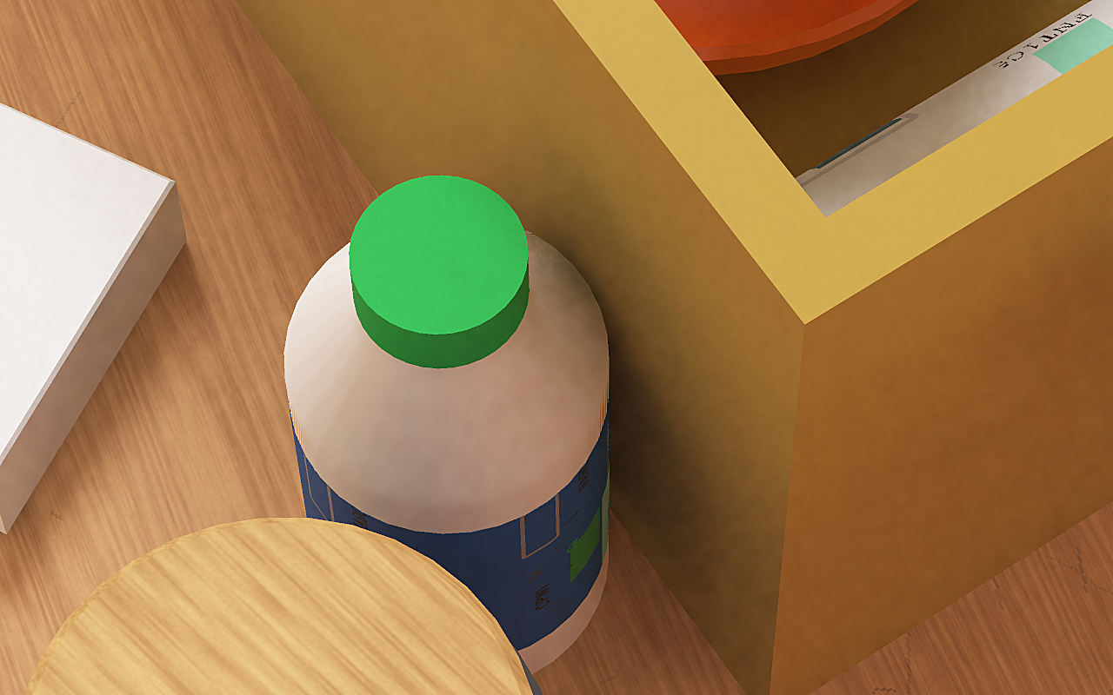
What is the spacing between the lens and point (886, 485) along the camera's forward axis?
72.7cm

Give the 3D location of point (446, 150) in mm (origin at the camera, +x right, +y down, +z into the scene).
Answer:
(-21, -37, 780)

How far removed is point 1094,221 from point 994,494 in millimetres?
97

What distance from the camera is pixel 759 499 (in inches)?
28.25

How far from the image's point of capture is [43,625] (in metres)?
0.806

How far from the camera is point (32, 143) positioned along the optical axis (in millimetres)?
823

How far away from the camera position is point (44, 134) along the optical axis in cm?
82.4

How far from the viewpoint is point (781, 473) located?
697 mm

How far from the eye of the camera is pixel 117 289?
0.814m

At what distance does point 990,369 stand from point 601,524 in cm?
9.7

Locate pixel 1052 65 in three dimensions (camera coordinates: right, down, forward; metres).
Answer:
(0.095, -0.054, 0.797)

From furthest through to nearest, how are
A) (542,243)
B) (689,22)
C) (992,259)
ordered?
1. (689,22)
2. (542,243)
3. (992,259)

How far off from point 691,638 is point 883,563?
57mm

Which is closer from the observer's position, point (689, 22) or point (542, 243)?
point (542, 243)

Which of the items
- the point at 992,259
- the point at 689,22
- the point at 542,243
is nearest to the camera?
the point at 992,259

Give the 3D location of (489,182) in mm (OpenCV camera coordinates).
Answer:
(-12, -30, 764)

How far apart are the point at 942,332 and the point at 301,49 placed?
0.664ft

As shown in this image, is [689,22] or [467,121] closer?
[467,121]

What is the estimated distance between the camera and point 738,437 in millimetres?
709

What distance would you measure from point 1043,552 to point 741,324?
0.520ft

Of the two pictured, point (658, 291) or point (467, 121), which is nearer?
point (658, 291)

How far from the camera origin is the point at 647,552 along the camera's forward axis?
2.649 feet
